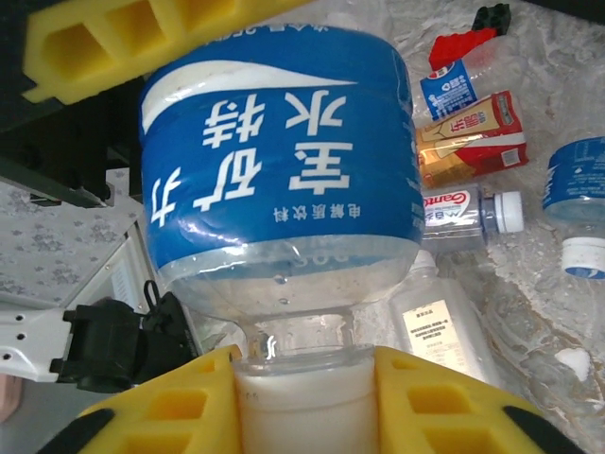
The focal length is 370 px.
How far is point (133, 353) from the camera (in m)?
0.39
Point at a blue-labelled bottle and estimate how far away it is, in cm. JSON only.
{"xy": [284, 160], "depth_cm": 6.6}
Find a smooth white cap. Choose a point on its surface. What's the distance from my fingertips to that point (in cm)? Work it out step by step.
Where the fingertips would meet: pixel (307, 367), depth ≈ 9.3 cm
Smooth white cap: pixel (302, 417), depth ≈ 7.1 cm
Ahead = object depth - fingertip depth = 7.1 - 9.3 = -2.2 cm
Right of the fingertips ≈ -0.1 cm
Down from the fingertips ≈ 0.1 cm
Total distance = √(ahead² + right² + down²) = √((-2.2)² + (-0.1)² + 0.1²) = 2.2 cm
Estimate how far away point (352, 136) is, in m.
0.07
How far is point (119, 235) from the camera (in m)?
0.69
